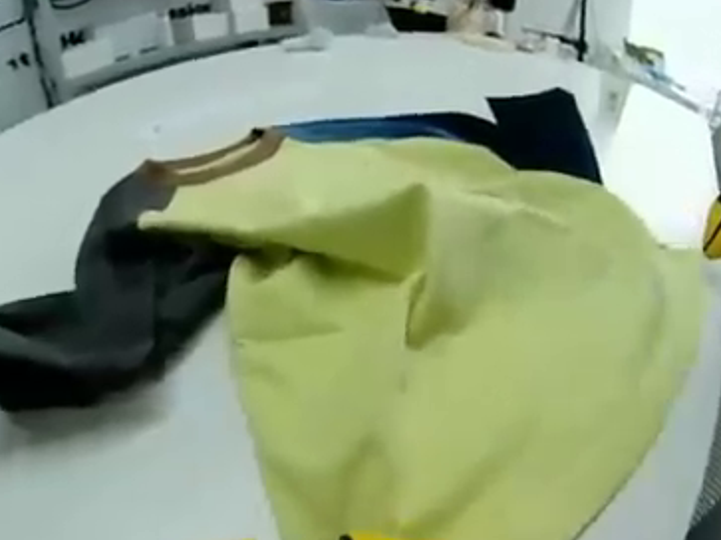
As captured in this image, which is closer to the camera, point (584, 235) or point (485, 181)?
point (584, 235)

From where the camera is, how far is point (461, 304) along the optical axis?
0.202 metres

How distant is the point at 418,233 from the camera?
20.6cm

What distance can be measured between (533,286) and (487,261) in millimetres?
36

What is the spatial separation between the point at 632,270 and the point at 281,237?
23.9 centimetres

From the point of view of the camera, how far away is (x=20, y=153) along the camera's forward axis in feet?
1.614

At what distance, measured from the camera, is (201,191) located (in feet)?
1.009

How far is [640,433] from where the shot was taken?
157 millimetres

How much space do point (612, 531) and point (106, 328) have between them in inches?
9.50

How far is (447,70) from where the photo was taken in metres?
0.810

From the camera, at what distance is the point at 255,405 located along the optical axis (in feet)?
0.525

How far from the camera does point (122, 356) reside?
5.95 inches

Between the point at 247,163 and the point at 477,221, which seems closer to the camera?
the point at 477,221

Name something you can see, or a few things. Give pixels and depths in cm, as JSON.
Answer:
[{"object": "white table", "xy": [32, 507], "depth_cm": 11.2}, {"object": "dark grey sleeve", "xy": [82, 328], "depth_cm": 17.2}]

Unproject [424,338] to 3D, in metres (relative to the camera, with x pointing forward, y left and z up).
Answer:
(0.190, -0.029, -0.031)

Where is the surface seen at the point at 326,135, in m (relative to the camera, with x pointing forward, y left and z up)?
(0.403, 0.030, 0.133)

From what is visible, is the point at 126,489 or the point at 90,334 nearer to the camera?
the point at 126,489

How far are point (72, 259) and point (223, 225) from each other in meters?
0.129
